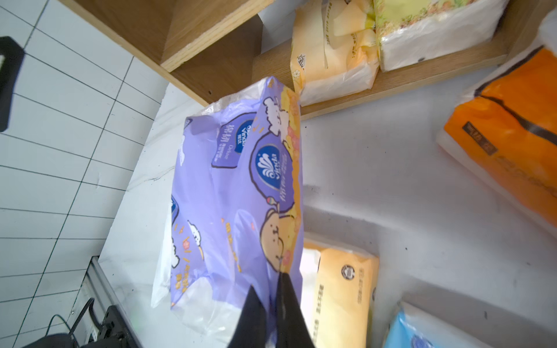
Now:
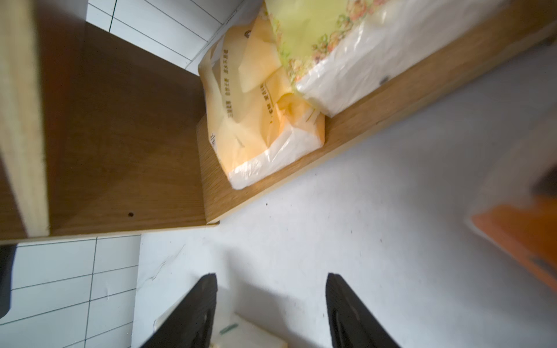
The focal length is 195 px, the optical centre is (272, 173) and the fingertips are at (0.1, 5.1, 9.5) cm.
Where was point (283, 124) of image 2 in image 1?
[360, 61]
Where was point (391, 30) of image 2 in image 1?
[441, 27]
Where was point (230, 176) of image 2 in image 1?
[306, 86]
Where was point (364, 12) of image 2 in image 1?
[434, 11]
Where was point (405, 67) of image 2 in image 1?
[434, 55]
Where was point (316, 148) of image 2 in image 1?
[366, 88]
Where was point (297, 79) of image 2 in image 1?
[384, 34]
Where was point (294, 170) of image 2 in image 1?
[342, 102]
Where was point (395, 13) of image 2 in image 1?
[447, 18]
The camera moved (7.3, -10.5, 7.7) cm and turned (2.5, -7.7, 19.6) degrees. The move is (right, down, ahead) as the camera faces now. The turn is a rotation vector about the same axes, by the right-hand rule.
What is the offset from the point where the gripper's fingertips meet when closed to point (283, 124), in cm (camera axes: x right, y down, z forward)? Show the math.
Match in image 1: (360, 61)
Lens distortion: small
Corrected for the turn = (360, 61) rotated by (-2.5, 7.7, -19.6) degrees = (346, 38)
Shift in y = 38 - 124 = -86 px
Pixels from centre = 38 - 173 = -135 px
Depth = (focal length * move down - pixels from centre * move ahead) / shift = (195 * (-10.5) - (-135) * 7.7) / (-86) = (-2047.5 - (-1039.5)) / (-86) = -1008 / (-86) = 11.7 cm
Right of the camera: about 0.7 cm
Down from the camera: about -2.7 cm
Offset = (right, down, depth) - fingertips = (0.7, -2.7, 11.7) - (0.1, 5.1, 9.5) = (0.6, -7.8, 2.2) cm
Between the fingers? no
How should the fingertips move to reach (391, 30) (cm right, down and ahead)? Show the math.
Match in image 1: (441, 27)
Lens distortion: small, but non-square pixels can throw off triangulation
Estimated depth: about 8.6 cm
Right of the camera: about 5.2 cm
Down from the camera: about -5.9 cm
Offset = (right, down, depth) - fingertips = (5.2, -5.9, 8.6) - (0.1, 5.1, 9.5) = (5.1, -11.0, -0.9) cm
Between the fingers? no
